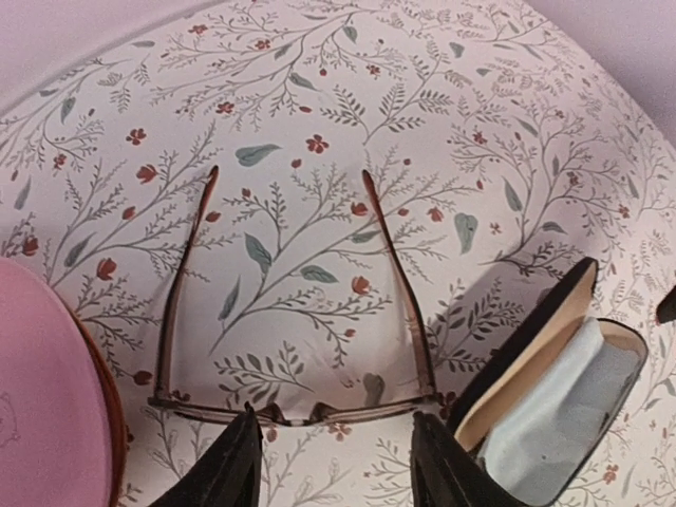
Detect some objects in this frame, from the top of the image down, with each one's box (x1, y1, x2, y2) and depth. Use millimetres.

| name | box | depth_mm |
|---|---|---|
| brown eyeglasses | [148, 167, 442, 427] | 179 |
| open glasses case | [411, 258, 647, 507] | 179 |

